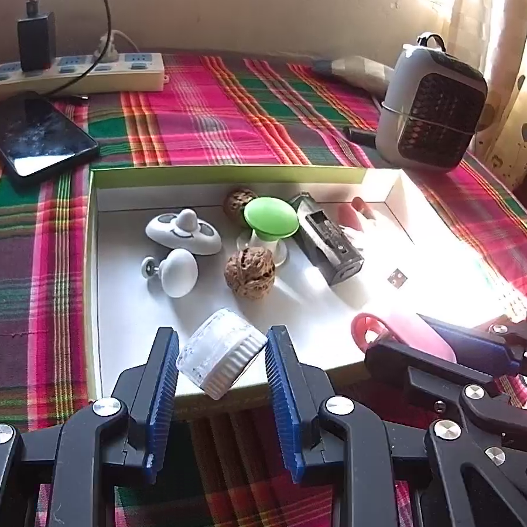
In this shot, the vertical image direction of the small heater with respect to the white knob located at <178, 272> is up.
To sit at the horizontal centre of the frame, the small heater should move left.
In this photo, the way the white ribbed cap located at <219, 357> must go, left or right, to reach the power strip is left.
